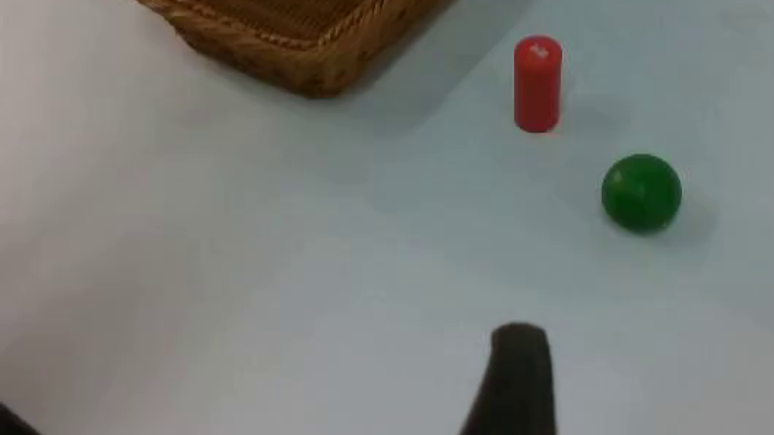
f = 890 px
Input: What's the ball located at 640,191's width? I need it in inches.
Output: About 1.7 inches across.
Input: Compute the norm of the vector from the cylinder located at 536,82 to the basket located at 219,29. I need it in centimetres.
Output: Around 19.6 centimetres.
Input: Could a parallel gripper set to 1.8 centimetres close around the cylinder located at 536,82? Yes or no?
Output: No.
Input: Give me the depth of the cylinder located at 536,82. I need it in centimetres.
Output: 52.8 centimetres, roughly.
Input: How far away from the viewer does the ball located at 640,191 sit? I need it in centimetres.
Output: Maybe 48.3 centimetres.
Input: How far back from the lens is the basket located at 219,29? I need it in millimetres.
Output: 547 millimetres, roughly.
